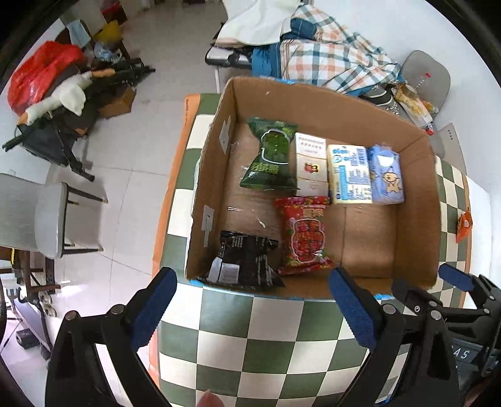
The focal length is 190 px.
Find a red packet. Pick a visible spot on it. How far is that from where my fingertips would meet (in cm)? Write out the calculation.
Where the fingertips would meet: at (251, 263), depth ≈ 13.1 cm
Red packet: at (303, 235), depth ≈ 25.9 cm
Ahead = object depth - fingertip depth = 25.9 - 13.1 = 12.8 cm
Right of the fingertips ≈ 7.1 cm
Down from the fingertips ≈ -0.4 cm
Straight-line distance = sqrt(ahead^2 + right^2 + down^2) = sqrt(12.8^2 + 7.1^2 + (-0.4)^2) = 14.6 cm
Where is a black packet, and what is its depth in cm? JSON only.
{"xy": [244, 261], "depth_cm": 21.6}
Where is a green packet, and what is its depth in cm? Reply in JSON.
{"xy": [271, 155], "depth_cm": 25.1}
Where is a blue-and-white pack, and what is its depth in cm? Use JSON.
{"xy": [349, 174], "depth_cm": 25.8}
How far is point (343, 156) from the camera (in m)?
0.262
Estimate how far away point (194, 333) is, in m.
0.265
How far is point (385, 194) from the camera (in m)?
0.268
